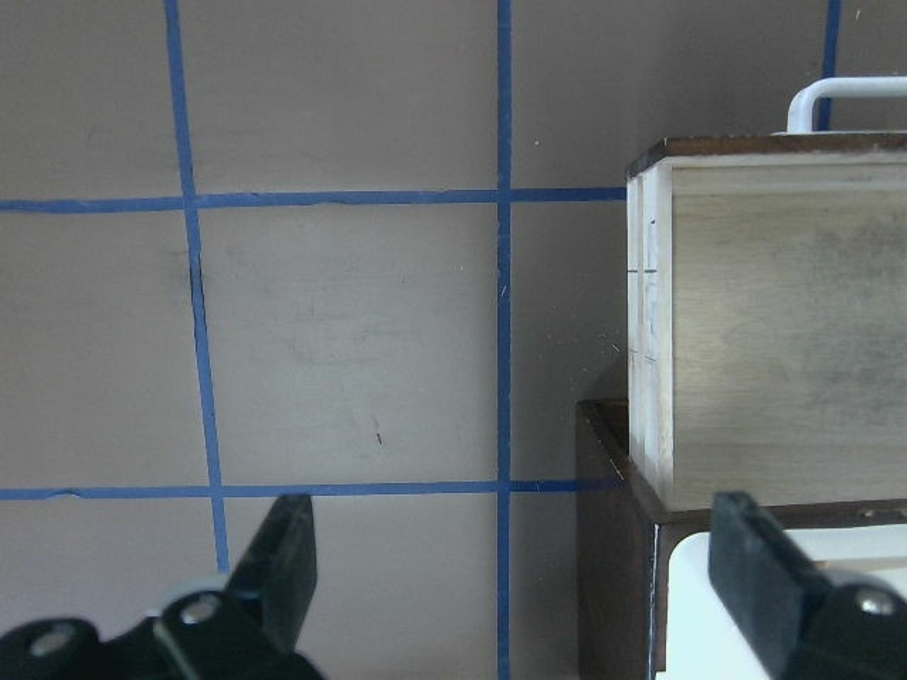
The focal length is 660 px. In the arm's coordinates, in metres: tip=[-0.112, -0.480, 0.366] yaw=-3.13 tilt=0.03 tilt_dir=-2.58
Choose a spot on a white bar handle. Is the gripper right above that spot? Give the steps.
White bar handle: at (880, 85)
Where the gripper would land: (479, 299)
Gap right in the picture ≈ 0.216 m
Gap up in the picture ≈ 0.131 m
Picture right, in the arm's axes = (cos(yaw), sin(yaw)) = (cos(-3.13), sin(-3.13)) = (-1.000, -0.012)
Picture up, in the arm's axes = (-sin(yaw), cos(yaw)) = (0.012, -1.000)
Move = gap right × picture right + gap up × picture up = 0.216 × (-1.000, -0.012) + 0.131 × (0.012, -1.000) = (-0.214, -0.134) m
Target = tip + move = (-0.112, -0.480) + (-0.214, -0.134) = (-0.326, -0.614) m
Distance to move = √((-0.214)² + (-0.134)²) = 0.252 m
Lined up (within 0.02 m)? 0.252 ≥ 0.02, so no
